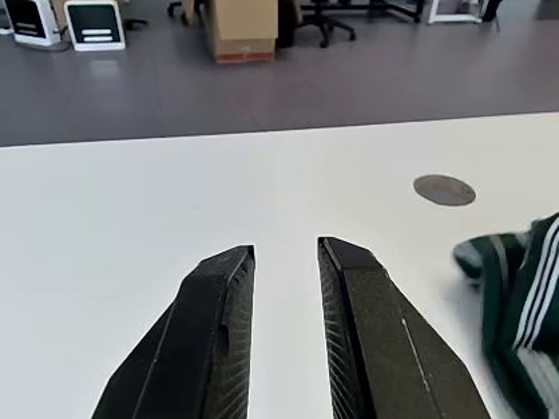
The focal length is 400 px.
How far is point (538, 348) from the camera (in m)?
0.216
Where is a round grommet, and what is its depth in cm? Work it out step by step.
Location: (445, 190)
Endpoints: (413, 184), (474, 196)
Size in pixels = sqrt((474 - 413)**2 + (196 - 184)**2) = 62 px
Actual size ~ 5.3 cm
Distance from the camera = focal length * actual size / size in pixels = 400 * 5.3 / 62 = 34.2 cm
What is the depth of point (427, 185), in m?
0.371
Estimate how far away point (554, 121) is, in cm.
48.3
